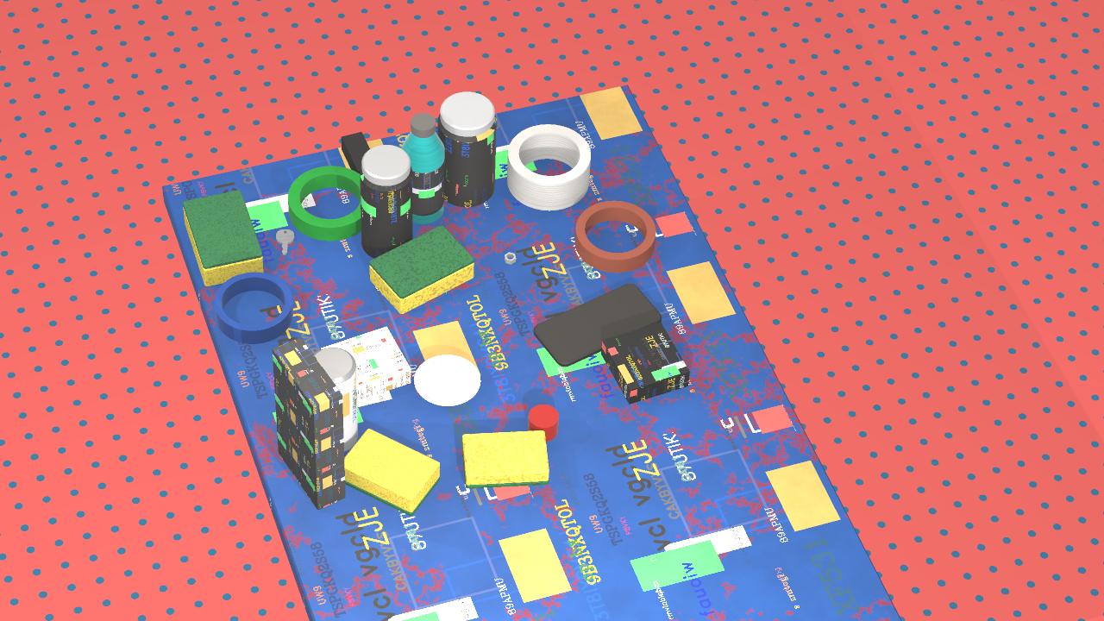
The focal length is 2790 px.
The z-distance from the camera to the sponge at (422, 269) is 3.35 meters.
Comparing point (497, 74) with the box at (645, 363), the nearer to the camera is the box at (645, 363).
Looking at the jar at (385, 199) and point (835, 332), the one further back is point (835, 332).
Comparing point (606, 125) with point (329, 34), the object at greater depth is point (329, 34).
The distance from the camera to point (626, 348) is 3.29 meters.
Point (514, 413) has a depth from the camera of 3.25 meters.
